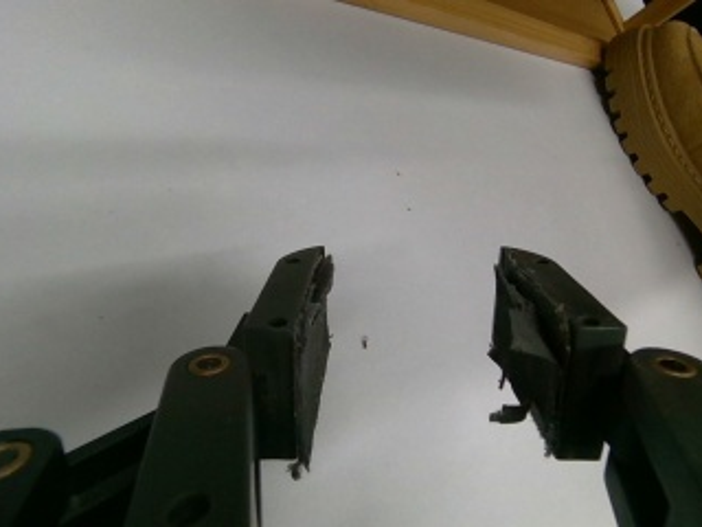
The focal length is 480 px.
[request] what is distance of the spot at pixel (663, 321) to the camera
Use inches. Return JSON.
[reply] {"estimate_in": 11.8}
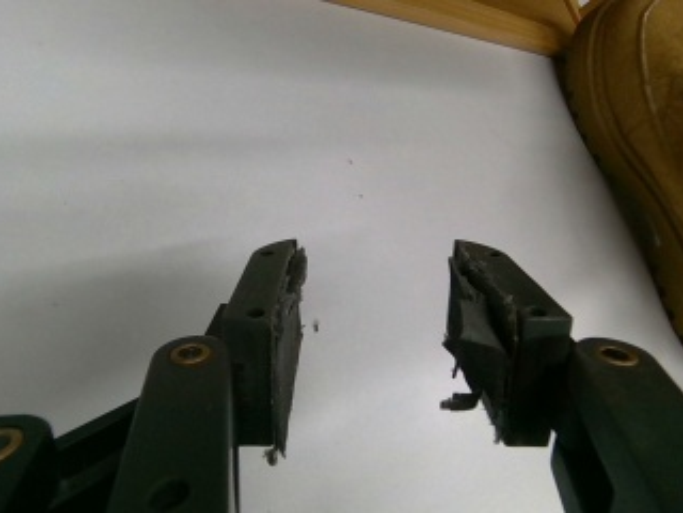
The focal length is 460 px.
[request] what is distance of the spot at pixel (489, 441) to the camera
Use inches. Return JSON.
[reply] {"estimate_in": 7.9}
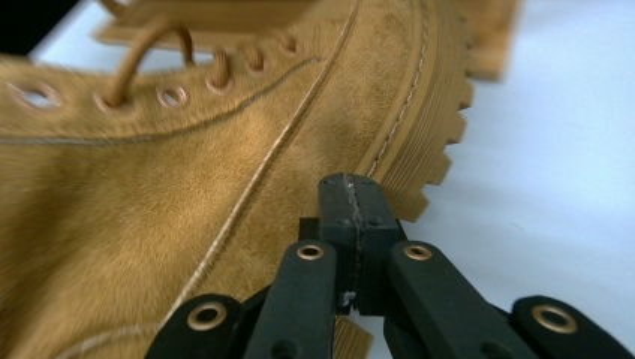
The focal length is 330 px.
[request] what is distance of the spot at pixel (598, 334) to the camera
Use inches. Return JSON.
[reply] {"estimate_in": 2.0}
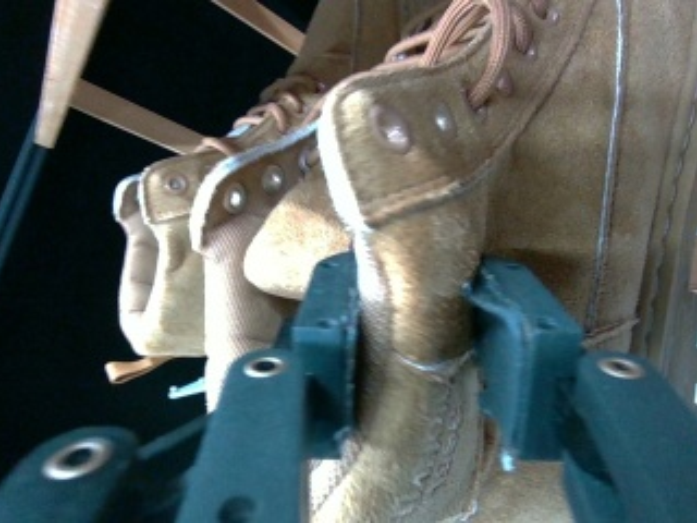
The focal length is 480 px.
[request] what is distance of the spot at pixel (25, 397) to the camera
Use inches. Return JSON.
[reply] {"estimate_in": 32.5}
